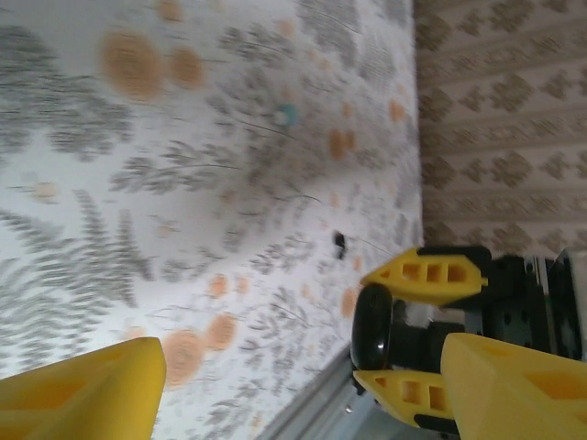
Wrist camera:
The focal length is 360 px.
Along the camera's viewing axis, point (51, 268) is 18cm out.
Between the case at pixel (371, 338) and point (466, 117), the one more in the foreground is the case at pixel (371, 338).
The estimated depth of point (553, 193) from the camera is 65cm.
From the camera's viewpoint, the closer of point (25, 83) and point (193, 139) is point (25, 83).
Point (51, 268) and the case at pixel (371, 338) are 17cm apart.
The distance between the lens and point (337, 193) is 44cm.
The distance between the lens and point (166, 265) is 24cm.
